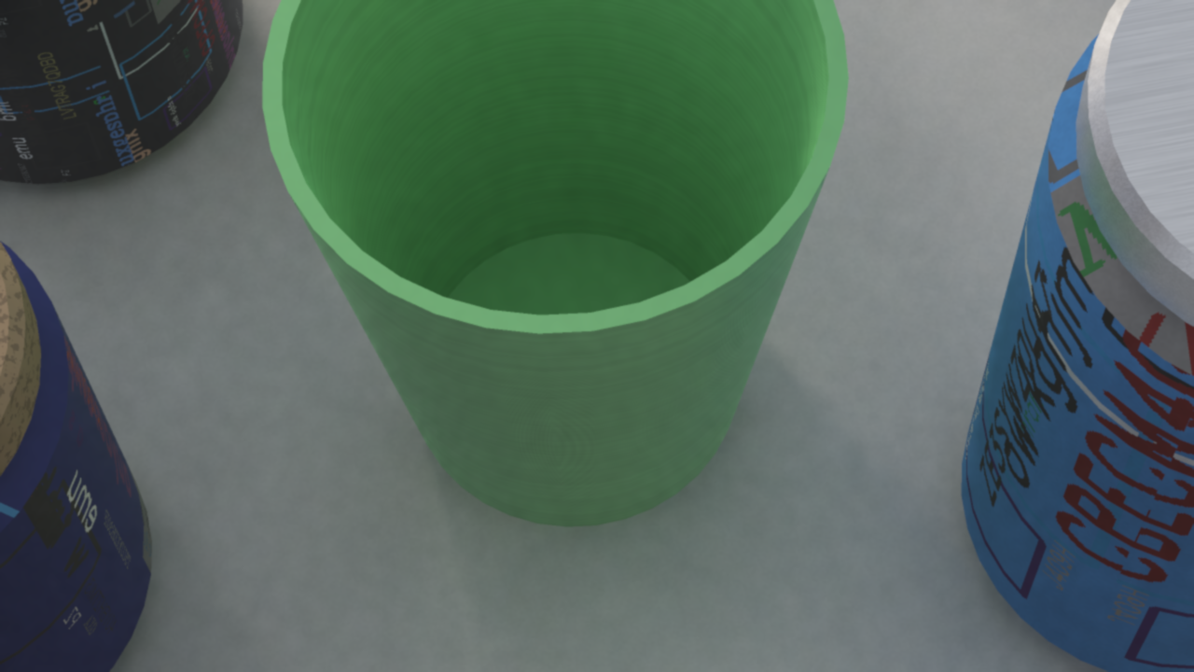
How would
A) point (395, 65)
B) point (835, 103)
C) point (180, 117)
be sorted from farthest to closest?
point (180, 117) > point (395, 65) > point (835, 103)

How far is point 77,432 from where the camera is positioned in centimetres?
40.8

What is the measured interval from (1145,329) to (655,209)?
14.8 cm

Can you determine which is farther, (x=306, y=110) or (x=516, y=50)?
(x=516, y=50)

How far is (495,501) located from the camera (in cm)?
47.2

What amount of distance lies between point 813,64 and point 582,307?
104mm

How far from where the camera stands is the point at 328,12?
0.409 meters

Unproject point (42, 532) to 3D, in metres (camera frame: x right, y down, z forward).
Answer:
(-0.088, 0.031, 0.404)

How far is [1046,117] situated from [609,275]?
0.312 ft

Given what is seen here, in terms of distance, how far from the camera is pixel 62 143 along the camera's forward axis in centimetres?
49.1

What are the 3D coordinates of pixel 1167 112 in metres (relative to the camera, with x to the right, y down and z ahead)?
(0.077, -0.030, 0.348)

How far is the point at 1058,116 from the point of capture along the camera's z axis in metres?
0.370

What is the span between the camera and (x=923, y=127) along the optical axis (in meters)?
0.512

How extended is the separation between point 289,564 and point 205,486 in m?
0.023

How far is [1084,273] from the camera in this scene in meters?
0.359

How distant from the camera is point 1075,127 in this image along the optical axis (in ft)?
1.202

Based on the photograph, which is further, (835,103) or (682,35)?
(682,35)

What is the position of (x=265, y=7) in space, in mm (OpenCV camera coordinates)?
(-68, -68, 528)

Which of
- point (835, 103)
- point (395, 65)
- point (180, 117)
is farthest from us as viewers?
point (180, 117)

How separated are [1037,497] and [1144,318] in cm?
7.2

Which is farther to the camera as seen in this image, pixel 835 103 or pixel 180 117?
pixel 180 117

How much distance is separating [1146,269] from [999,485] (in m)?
0.096

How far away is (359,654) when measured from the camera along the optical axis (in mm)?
466
